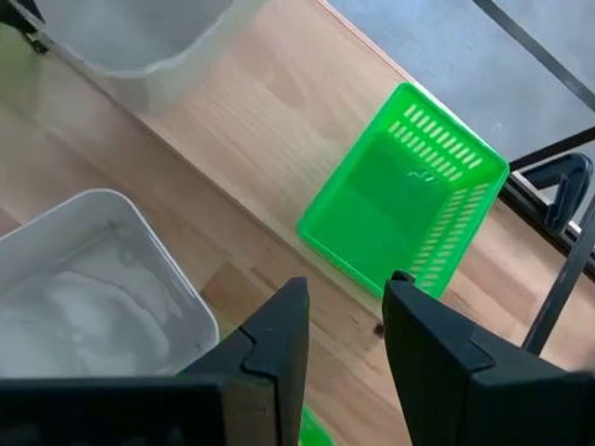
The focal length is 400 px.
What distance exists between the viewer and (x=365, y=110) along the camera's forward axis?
15.01 inches

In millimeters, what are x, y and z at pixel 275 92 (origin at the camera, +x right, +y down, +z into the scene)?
(-19, -118, 364)

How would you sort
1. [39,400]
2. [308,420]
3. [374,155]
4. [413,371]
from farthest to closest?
1. [374,155]
2. [308,420]
3. [413,371]
4. [39,400]

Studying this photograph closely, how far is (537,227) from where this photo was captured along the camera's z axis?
0.431 metres

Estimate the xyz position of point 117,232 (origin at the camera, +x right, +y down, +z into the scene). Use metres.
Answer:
(-0.155, 0.008, 0.349)

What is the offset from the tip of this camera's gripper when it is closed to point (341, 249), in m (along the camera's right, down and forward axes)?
(0.025, 0.004, 0.242)

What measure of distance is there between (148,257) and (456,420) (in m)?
0.327

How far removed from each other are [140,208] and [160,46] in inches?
5.60

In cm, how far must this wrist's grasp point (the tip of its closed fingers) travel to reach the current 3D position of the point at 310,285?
27.3

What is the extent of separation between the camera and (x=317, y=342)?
0.369 meters

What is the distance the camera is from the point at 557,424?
0.042 m

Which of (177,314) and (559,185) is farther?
(559,185)

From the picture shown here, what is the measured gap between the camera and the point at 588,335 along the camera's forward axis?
1.389 feet

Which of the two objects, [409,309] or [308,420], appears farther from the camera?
[308,420]

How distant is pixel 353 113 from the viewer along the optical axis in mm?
378

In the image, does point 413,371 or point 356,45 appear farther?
point 356,45

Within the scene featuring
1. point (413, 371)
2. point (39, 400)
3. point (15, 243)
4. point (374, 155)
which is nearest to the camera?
point (39, 400)

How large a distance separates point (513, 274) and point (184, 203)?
1.136 feet

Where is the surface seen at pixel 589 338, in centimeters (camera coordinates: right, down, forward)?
(31.5, 12.5, 42.3)

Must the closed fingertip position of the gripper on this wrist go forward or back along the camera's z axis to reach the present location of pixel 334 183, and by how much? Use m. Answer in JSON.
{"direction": "forward", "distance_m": 0.202}

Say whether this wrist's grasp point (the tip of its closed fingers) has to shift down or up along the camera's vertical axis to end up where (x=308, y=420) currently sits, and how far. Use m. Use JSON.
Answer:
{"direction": "down", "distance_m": 0.139}

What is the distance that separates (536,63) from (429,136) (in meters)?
1.753

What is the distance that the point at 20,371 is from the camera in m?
0.313

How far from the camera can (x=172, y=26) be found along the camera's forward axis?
0.353 m

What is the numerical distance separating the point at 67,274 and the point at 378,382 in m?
0.290

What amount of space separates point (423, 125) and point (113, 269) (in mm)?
290

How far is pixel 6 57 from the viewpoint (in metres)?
0.359
